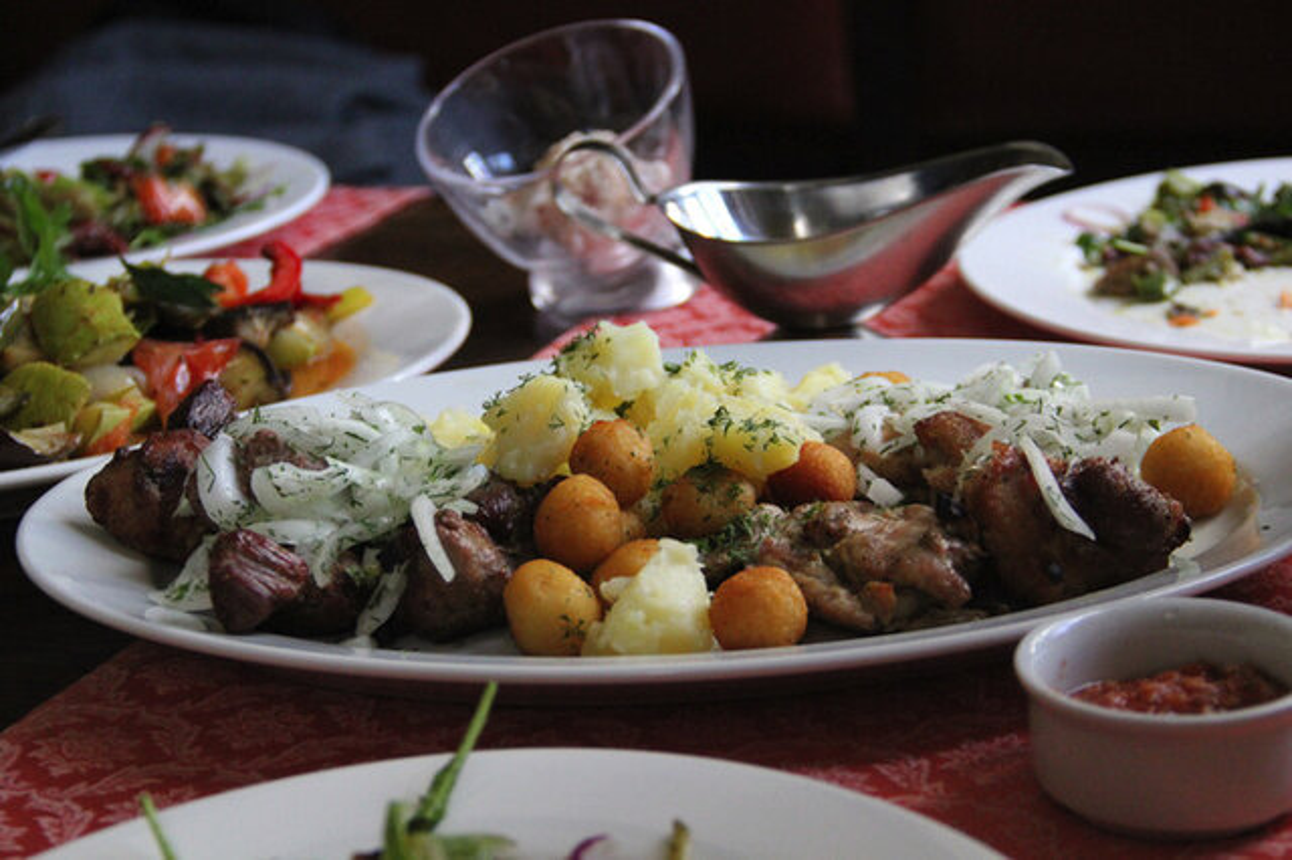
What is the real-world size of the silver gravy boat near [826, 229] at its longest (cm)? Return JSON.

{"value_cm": 18.3}

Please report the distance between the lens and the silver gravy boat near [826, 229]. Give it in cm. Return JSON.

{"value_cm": 85.0}

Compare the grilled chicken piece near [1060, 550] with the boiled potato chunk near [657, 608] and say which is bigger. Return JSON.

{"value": "grilled chicken piece"}

